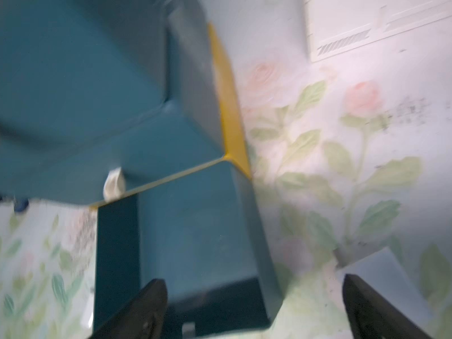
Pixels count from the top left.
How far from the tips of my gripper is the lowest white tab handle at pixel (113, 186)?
14.0 centimetres
